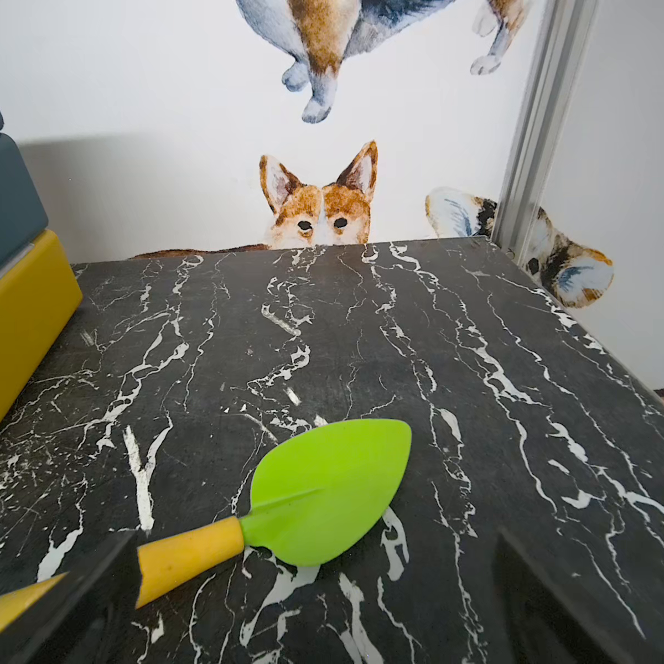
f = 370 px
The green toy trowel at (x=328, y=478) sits 4.8 inches from the gripper's fingertips.
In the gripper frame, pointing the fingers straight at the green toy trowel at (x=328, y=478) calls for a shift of 0.2 inches to the right and 3.0 inches down.
